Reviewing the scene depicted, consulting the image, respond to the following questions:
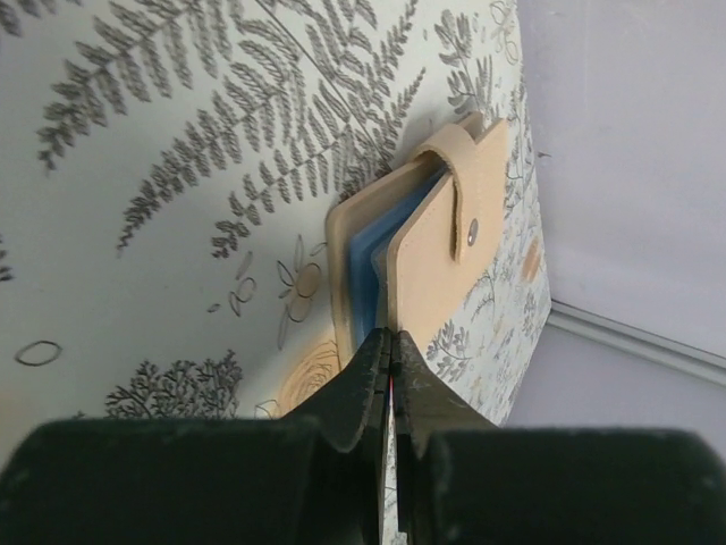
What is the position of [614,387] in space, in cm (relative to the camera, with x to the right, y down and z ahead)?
(31.7, 14.5, 59.0)

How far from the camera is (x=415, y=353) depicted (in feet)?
0.389

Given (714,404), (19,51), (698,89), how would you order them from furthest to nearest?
(714,404) > (698,89) > (19,51)

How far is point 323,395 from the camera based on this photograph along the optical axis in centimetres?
9.2

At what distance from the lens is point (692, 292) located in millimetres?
406

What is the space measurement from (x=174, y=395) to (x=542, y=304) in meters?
0.506

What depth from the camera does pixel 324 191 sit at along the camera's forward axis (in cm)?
13.1

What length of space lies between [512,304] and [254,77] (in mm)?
336

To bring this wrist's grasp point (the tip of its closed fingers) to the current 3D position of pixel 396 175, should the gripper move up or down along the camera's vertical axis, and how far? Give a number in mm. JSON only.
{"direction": "up", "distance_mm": 51}

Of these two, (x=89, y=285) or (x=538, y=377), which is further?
(x=538, y=377)

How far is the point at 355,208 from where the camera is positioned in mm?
139

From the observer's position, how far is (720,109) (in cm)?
21.3

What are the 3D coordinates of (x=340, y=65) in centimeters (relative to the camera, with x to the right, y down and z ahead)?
(-0.5, -5.1, 12.1)

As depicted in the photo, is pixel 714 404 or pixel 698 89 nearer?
pixel 698 89

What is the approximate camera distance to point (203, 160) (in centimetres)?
9.6

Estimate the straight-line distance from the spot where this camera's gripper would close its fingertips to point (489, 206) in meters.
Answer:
0.080

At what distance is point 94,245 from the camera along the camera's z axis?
0.272ft

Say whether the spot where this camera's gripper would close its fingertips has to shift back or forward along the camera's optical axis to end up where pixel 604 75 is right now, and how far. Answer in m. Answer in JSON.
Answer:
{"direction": "forward", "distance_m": 0.080}

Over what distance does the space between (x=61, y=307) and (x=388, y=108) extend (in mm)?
100

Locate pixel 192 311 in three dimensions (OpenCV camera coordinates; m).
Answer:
(-0.036, 0.008, 0.105)

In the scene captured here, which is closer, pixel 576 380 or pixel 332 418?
pixel 332 418

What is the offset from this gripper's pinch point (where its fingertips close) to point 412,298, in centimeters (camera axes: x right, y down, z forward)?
(0.8, -1.2, 0.3)

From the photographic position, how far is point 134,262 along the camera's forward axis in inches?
3.56

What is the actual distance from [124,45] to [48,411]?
6.1 cm

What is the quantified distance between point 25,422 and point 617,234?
1.283ft

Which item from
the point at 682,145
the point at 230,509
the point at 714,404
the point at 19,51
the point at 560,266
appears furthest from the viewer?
the point at 714,404

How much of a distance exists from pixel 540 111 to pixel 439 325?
0.544 feet
